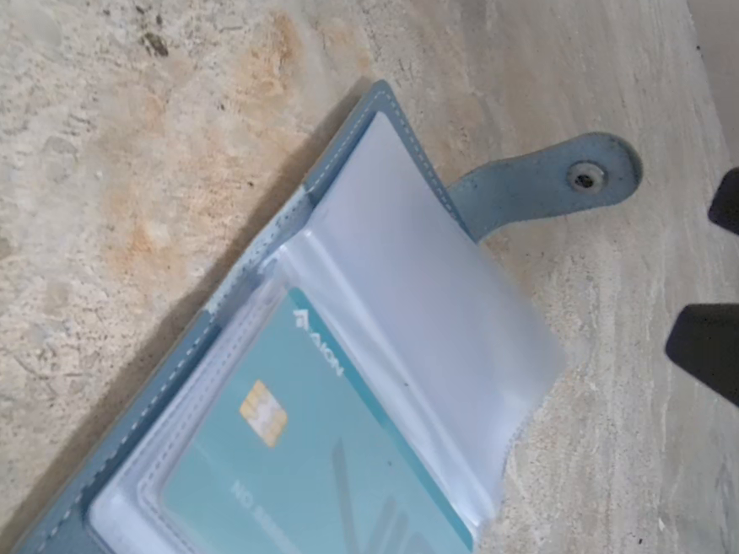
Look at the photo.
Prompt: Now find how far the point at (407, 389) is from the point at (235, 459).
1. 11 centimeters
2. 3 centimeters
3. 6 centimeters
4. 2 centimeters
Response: 3

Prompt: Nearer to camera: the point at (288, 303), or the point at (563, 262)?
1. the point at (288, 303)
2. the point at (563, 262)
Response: 1

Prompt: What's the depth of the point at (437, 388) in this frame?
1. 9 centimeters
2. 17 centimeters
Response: 2

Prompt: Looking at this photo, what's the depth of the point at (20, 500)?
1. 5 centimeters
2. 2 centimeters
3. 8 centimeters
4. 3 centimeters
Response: 3

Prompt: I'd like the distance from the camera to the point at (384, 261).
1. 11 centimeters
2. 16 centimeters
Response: 2

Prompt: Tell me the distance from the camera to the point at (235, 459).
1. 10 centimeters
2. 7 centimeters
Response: 1

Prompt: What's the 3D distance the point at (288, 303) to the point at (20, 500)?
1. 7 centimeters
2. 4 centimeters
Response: 1

